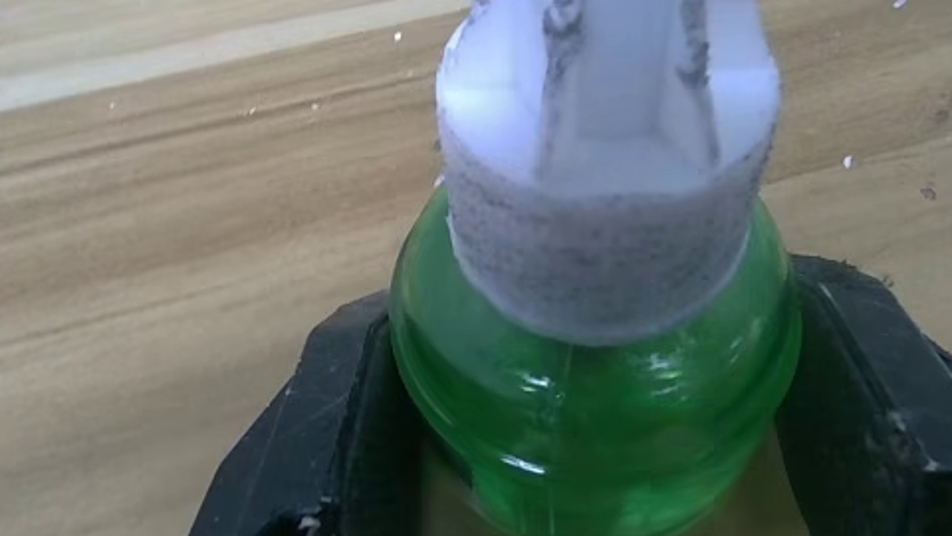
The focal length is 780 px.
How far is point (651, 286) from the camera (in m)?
0.060
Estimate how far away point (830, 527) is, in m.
0.075
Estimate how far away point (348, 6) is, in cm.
15.8
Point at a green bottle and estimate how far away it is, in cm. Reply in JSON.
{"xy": [595, 400], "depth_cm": 6.7}
